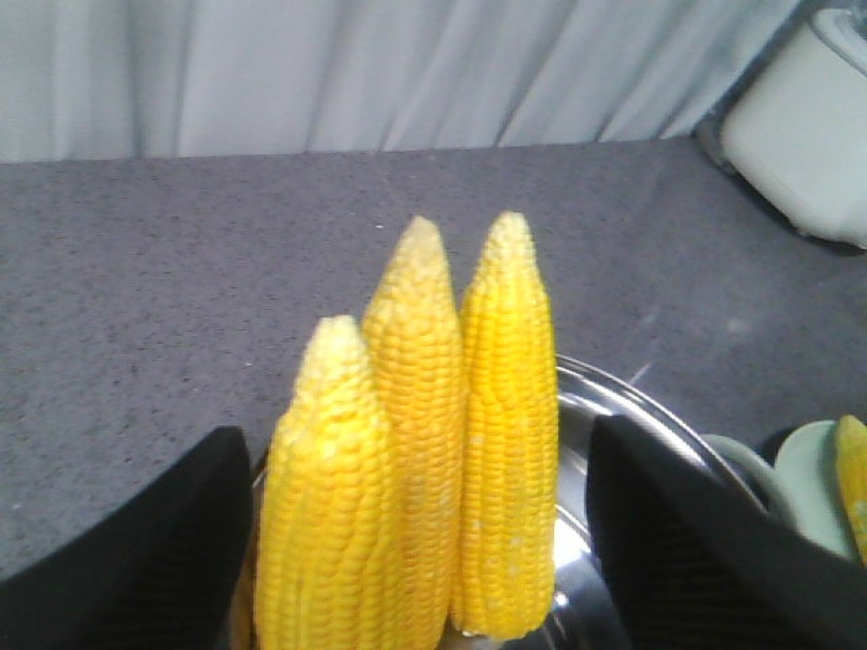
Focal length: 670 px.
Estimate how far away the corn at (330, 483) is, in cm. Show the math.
Physical size ≈ 4.0 cm
Edge pixels: (267, 483), (397, 483)
Size in the image = 397 - 267 = 130 px
Depth = focal length · physical size / size in the image = 670 · 4.0 / 130 = 20.6 cm
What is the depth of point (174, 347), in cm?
41.5
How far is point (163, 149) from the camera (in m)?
0.520
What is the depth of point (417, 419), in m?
0.237
